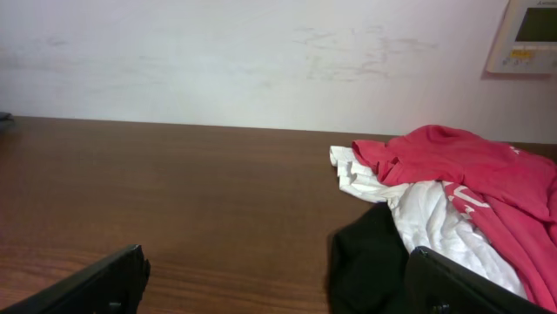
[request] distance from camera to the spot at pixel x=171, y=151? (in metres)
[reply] 0.536
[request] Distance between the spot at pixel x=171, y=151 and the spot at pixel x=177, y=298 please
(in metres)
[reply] 0.320
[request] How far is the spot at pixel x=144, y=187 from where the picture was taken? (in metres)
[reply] 0.431
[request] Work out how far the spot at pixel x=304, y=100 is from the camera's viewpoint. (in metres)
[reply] 0.600
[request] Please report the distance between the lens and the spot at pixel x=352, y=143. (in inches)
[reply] 21.2
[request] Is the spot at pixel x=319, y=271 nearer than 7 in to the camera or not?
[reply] No.
